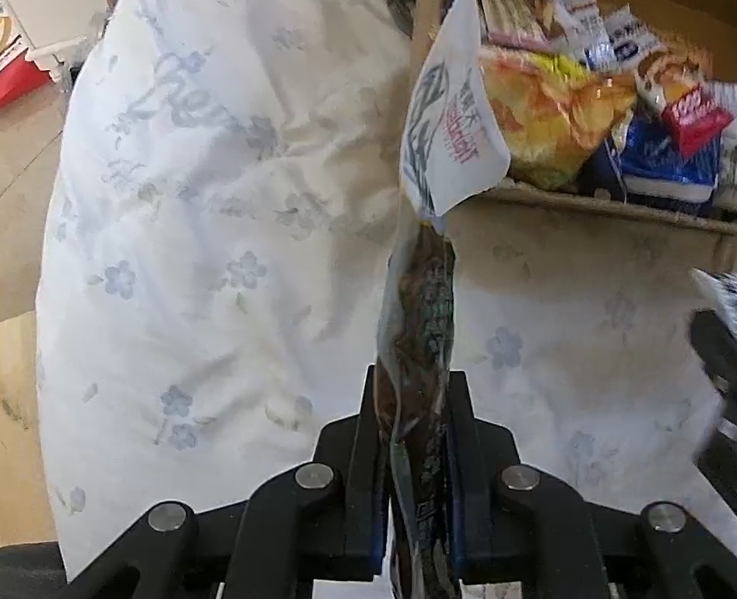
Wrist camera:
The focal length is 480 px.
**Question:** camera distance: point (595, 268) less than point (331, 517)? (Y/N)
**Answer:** N

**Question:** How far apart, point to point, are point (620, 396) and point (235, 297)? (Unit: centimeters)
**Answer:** 21.2

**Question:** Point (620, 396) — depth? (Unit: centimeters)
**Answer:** 23.3

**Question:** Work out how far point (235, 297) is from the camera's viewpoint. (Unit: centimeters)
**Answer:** 23.8

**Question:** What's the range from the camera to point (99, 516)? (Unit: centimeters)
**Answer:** 19.9

